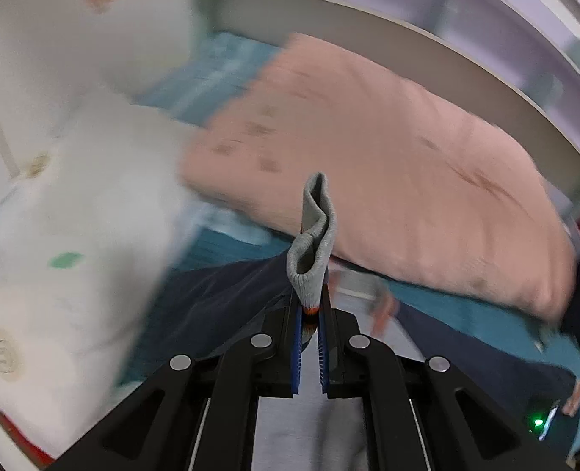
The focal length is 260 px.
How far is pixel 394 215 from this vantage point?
0.380 meters

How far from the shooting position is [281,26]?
643mm

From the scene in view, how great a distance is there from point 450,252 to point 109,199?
0.582 m

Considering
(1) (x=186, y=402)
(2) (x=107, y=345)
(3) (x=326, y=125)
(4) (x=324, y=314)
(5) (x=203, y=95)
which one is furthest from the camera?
(5) (x=203, y=95)

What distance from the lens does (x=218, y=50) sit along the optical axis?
709 millimetres

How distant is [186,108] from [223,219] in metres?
0.292

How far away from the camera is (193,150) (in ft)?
1.311

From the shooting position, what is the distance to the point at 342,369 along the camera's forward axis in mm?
70

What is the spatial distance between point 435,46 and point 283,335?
824 millimetres

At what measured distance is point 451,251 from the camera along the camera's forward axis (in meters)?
0.382

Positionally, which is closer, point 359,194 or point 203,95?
point 359,194

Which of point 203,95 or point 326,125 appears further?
point 203,95

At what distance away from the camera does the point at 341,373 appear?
0.069m

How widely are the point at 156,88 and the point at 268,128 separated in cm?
48.0

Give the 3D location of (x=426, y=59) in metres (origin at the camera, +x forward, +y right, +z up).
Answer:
(0.557, 0.395, 0.519)

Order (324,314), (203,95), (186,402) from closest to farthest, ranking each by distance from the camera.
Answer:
(186,402)
(324,314)
(203,95)

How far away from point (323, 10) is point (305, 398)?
93.7 centimetres

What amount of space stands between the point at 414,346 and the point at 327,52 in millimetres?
657

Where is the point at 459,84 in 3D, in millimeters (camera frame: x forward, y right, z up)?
(568, 510, 461)

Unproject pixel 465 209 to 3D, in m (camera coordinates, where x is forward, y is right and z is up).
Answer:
(0.377, 0.304, 0.043)

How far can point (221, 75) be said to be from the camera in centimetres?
64.0

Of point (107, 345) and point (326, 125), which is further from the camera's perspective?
point (326, 125)

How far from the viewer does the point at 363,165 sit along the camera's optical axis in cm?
37.8
